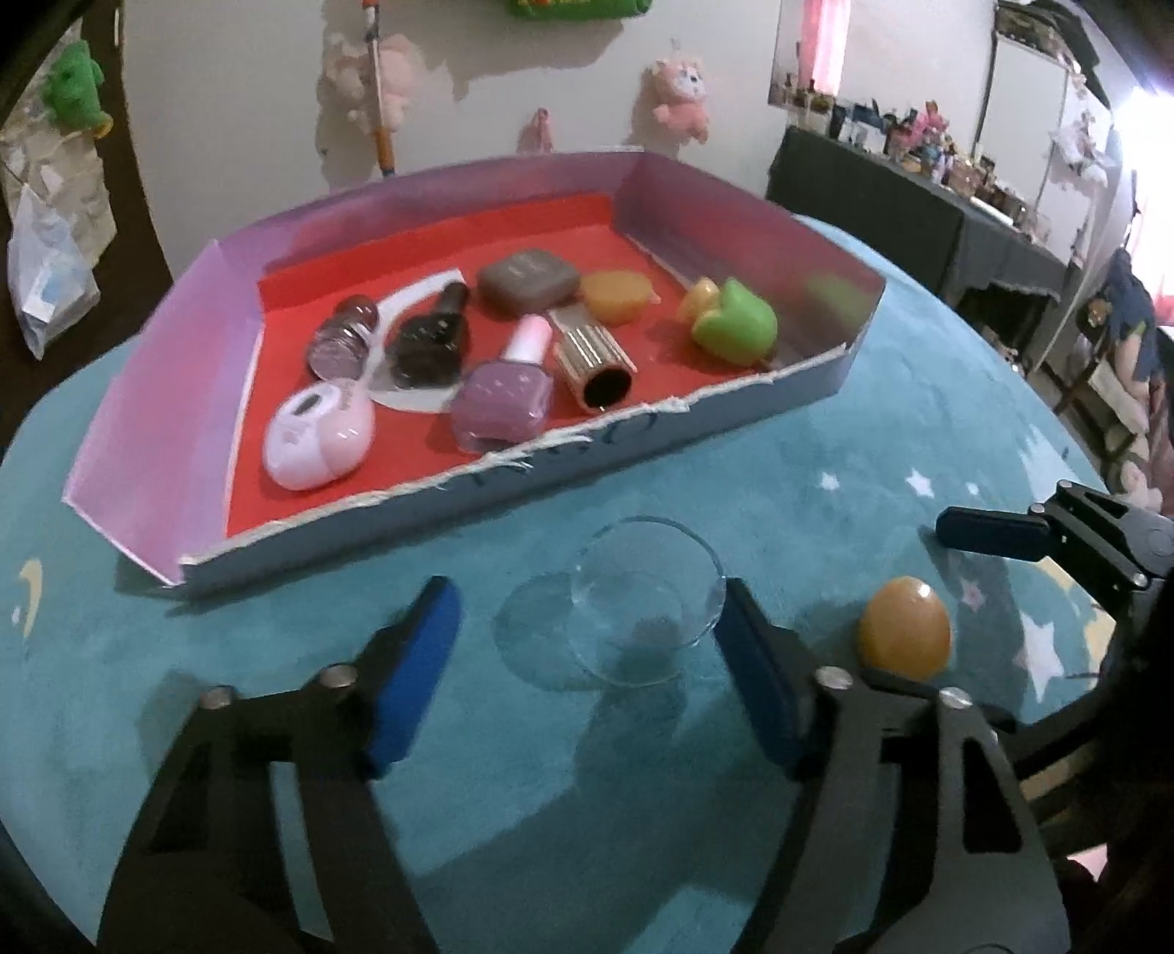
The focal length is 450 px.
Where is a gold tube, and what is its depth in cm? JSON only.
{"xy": [592, 359], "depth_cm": 17.3}
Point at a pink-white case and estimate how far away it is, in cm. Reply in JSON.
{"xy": [319, 437], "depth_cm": 13.8}
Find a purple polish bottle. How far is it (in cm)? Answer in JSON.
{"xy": [506, 388], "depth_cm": 16.3}
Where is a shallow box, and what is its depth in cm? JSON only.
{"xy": [515, 469], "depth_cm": 12.7}
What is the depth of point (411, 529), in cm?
14.1
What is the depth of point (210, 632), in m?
0.115
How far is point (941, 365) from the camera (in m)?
0.234
